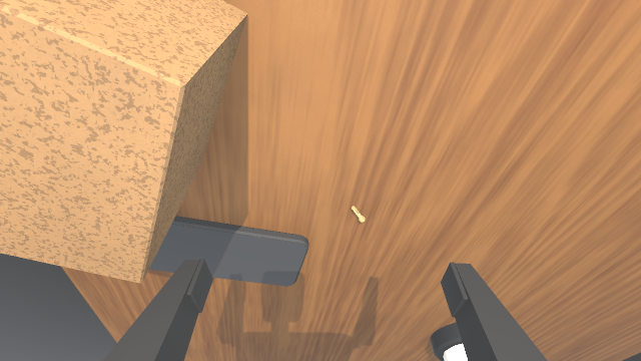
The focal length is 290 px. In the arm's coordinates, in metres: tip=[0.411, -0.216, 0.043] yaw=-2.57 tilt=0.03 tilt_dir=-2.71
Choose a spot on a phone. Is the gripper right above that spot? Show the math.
Phone: pixel (233, 251)
Going straight down, the gripper lands at: (322, 161)
Error right in the picture ≈ -0.074 m
Error up in the picture ≈ -0.086 m
Picture right, in the arm's axes = (cos(yaw), sin(yaw)) = (cos(-2.57), sin(-2.57)) = (-0.841, -0.541)
Picture up, in the arm's axes = (-sin(yaw), cos(yaw)) = (0.541, -0.841)
Move = error right × picture right + error up × picture up = -0.074 × (-0.841, -0.541) + (-0.086) × (0.541, -0.841) = (0.016, 0.112) m
Target = tip + move = (0.411, -0.216) + (0.016, 0.112) = (0.427, -0.104) m
Length of the move = √(0.016² + 0.112²) = 0.113 m
Lined up (within 0.02 m)? 0.113 ≥ 0.02, so no
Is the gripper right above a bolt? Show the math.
Bolt: pixel (358, 214)
Going straight down, the gripper lands at: (322, 161)
Error right in the picture ≈ 0.026 m
Error up in the picture ≈ -0.048 m
Picture right, in the arm's axes = (cos(yaw), sin(yaw)) = (cos(-2.57), sin(-2.57)) = (-0.841, -0.541)
Picture up, in the arm's axes = (-sin(yaw), cos(yaw)) = (0.541, -0.841)
Move = error right × picture right + error up × picture up = 0.026 × (-0.841, -0.541) + (-0.048) × (0.541, -0.841) = (-0.048, 0.026) m
Target = tip + move = (0.411, -0.216) + (-0.048, 0.026) = (0.363, -0.190) m
Length of the move = √((-0.048)² + 0.026²) = 0.055 m
Lined up (within 0.02 m)? 0.055 ≥ 0.02, so no
